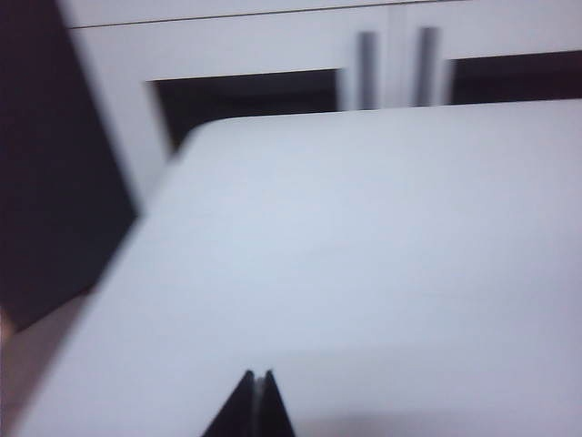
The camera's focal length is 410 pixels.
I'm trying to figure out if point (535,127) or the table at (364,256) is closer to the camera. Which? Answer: the table at (364,256)
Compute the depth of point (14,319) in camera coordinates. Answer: 1208mm
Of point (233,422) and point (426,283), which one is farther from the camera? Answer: point (426,283)
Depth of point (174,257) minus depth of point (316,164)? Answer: -112mm
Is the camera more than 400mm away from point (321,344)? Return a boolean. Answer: false
